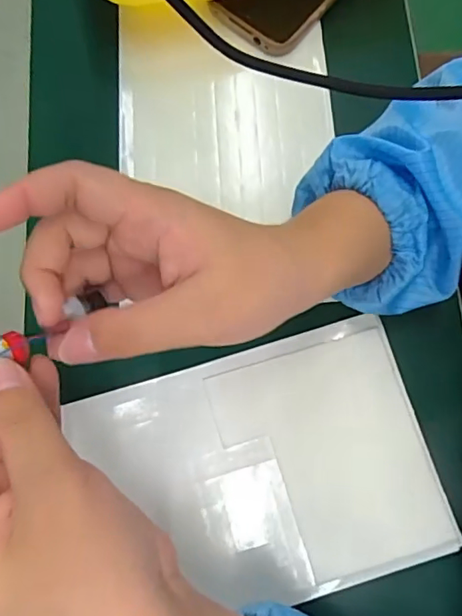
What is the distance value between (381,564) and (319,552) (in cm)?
3.7

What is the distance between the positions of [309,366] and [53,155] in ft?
0.814

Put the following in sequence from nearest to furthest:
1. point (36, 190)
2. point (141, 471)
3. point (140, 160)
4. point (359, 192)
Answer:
point (36, 190) < point (359, 192) < point (141, 471) < point (140, 160)

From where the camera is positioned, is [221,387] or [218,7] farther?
[218,7]

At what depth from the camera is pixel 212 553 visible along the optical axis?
31.1 centimetres

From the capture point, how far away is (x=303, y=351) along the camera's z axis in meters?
0.343

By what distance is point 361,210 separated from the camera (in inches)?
10.95

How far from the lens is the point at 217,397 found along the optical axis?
1.093 ft

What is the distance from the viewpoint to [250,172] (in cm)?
37.5

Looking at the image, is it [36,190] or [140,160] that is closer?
[36,190]

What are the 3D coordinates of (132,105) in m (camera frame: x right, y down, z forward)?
(-0.071, -0.146, 0.371)

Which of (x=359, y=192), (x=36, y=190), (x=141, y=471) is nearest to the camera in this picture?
(x=36, y=190)

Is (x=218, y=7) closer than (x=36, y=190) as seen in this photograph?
No

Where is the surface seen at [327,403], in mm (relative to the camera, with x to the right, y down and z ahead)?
(62, 61, 340)

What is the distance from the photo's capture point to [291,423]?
33.7cm

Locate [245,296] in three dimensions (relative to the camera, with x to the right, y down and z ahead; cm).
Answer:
(0.7, -0.5, 23.7)

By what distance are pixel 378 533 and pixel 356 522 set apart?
0.014 meters

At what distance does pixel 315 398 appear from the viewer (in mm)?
340

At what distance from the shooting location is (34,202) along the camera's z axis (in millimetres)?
217

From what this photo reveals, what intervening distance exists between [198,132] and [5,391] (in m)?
0.239

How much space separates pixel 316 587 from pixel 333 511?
43 millimetres

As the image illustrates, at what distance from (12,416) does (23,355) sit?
1.39 inches

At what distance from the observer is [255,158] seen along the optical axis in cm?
37.6
